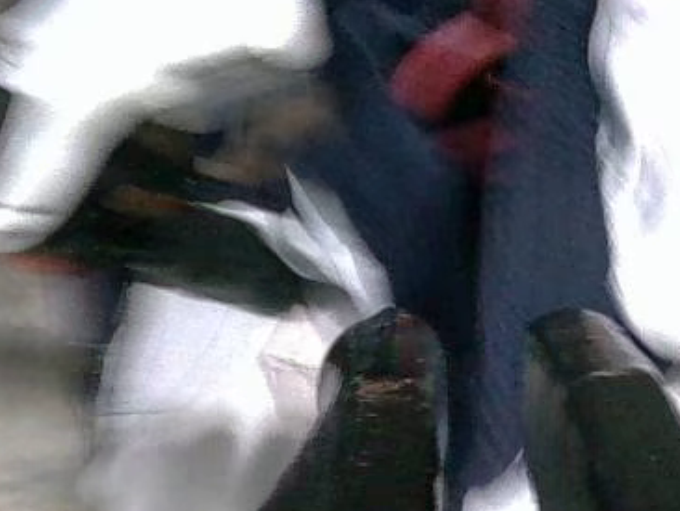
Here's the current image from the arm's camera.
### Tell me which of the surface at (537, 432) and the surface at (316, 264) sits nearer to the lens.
the surface at (537, 432)

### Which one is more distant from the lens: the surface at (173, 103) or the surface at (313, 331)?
the surface at (313, 331)

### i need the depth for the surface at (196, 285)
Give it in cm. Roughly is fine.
approx. 22 centimetres

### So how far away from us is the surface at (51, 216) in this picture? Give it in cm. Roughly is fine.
approx. 18 centimetres

